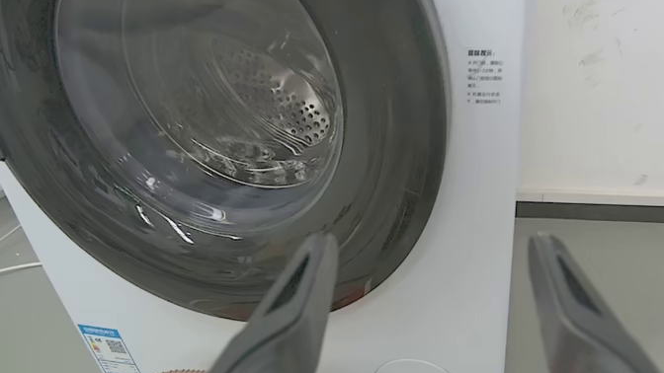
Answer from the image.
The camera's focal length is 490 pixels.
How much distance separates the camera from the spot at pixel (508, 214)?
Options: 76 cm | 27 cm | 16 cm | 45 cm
45 cm
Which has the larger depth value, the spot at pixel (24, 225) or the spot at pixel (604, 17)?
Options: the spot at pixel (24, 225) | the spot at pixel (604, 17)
the spot at pixel (604, 17)
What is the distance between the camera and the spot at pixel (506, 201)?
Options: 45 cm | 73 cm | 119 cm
45 cm
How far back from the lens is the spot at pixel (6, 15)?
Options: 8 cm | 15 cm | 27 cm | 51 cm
51 cm
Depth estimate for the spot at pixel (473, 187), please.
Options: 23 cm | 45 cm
45 cm
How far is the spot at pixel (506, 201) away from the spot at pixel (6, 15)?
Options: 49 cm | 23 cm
49 cm
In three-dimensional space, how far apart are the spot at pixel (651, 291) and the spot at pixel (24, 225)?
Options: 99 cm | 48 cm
99 cm
